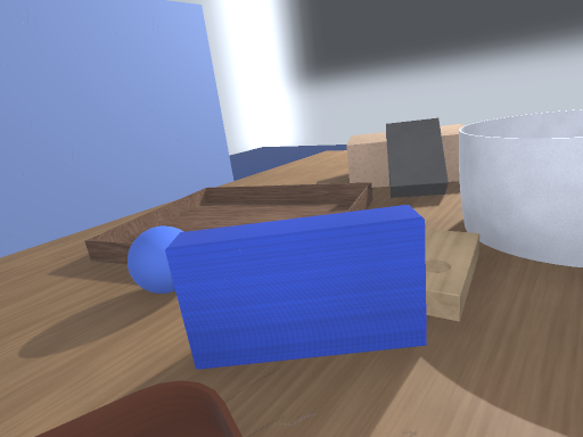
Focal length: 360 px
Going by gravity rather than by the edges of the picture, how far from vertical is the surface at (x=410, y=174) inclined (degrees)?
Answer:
~44°
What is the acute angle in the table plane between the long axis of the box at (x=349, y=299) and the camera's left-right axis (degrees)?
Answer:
~0°
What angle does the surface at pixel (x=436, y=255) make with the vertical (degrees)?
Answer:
~88°
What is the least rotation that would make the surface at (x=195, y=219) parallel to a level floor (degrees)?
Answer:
~0°
